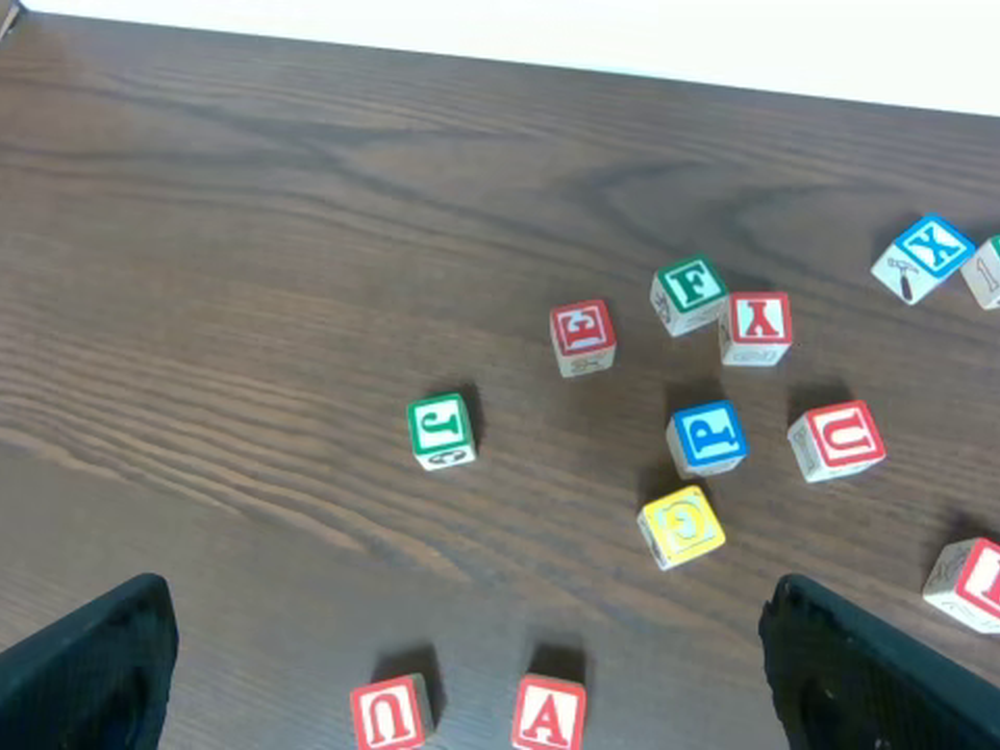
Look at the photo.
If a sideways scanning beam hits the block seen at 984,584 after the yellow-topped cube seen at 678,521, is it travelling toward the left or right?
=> right
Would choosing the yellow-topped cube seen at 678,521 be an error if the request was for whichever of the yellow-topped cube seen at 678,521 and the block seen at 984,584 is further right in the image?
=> yes
